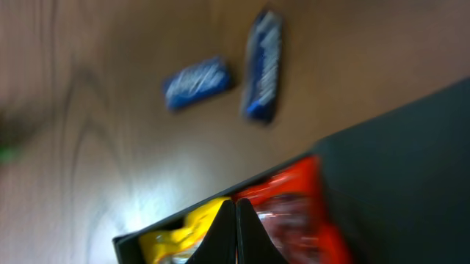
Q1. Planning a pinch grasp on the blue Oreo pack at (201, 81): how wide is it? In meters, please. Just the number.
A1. 0.042

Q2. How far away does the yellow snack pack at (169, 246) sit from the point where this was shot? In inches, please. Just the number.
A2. 8.4

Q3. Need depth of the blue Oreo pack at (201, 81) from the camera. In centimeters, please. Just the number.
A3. 28.2

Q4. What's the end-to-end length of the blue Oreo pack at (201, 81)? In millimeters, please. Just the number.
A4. 80

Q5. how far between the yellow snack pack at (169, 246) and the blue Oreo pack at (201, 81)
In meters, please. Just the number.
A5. 0.179

